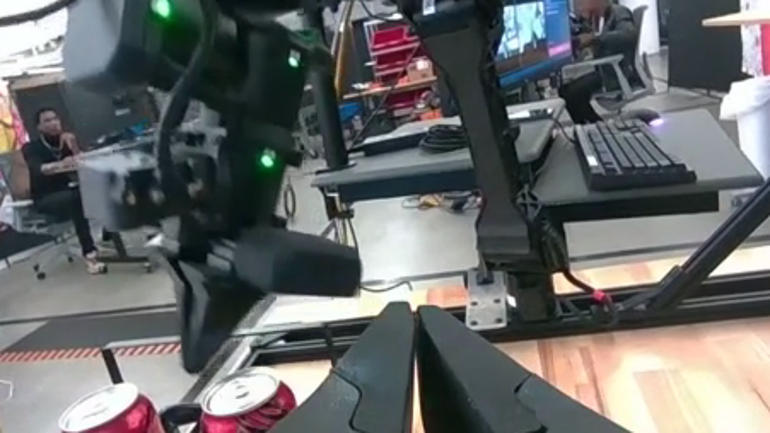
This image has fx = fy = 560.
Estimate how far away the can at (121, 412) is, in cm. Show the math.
True size ≈ 6.4 cm
Opposite edges: (64, 412), (157, 412)
Apparent size = 157 − 64 = 93 px
Depth = focal length × true size / apparent size = 560 × 6.4 / 93 = 38.5 cm
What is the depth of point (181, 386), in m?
2.42
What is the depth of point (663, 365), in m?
0.56
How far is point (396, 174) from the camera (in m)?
1.07
